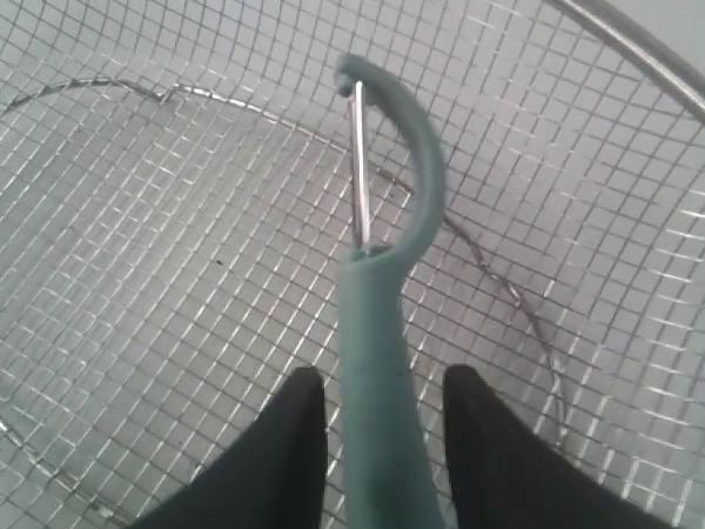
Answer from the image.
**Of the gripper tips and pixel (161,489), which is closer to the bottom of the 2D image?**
pixel (161,489)

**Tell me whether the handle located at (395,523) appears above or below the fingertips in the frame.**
below

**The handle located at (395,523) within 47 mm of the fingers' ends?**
yes

